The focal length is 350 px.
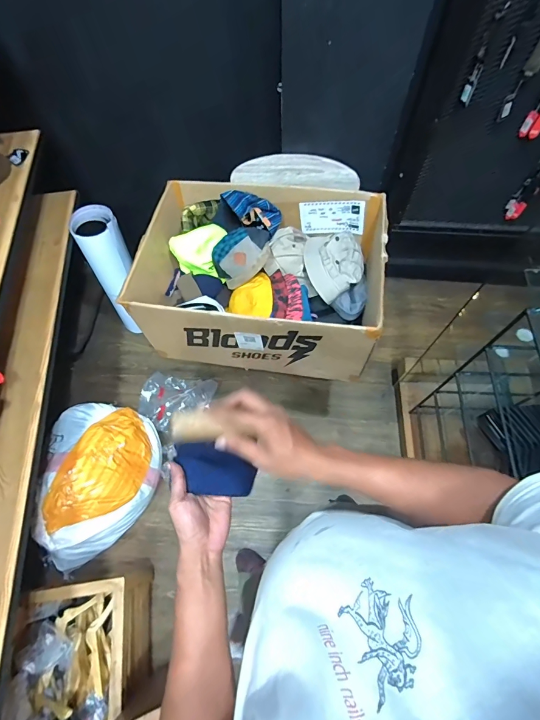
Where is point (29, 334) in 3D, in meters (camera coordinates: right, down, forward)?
(-0.756, -0.079, 1.096)

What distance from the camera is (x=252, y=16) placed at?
90.9 centimetres

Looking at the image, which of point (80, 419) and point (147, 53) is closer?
point (147, 53)

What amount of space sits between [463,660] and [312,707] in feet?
0.363

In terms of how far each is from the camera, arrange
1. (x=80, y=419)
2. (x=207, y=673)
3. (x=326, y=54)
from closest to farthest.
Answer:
(x=207, y=673)
(x=326, y=54)
(x=80, y=419)

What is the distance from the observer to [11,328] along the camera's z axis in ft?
3.630

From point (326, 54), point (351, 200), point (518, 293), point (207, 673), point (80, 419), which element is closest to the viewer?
point (207, 673)

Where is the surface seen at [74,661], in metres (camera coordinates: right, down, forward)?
(-0.628, 0.968, 1.120)

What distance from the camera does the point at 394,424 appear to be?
155.3 centimetres

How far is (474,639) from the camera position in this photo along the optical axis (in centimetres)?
22.7

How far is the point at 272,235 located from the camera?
3.692 ft

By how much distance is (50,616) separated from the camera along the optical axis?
115.4cm

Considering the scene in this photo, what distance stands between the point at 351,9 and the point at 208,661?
1236 millimetres

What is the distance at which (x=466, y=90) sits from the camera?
3.468 feet

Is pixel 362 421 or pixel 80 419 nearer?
pixel 80 419

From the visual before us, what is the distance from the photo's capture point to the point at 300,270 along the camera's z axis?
1113 millimetres

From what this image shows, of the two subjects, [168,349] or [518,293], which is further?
[518,293]

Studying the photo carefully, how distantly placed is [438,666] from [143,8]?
4.624ft

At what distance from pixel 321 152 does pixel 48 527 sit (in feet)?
4.713

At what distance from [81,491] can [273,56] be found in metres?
1.420

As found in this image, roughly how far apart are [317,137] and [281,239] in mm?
309

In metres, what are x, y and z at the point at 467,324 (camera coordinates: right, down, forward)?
(0.886, -0.159, 1.560)

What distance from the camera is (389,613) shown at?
276 millimetres
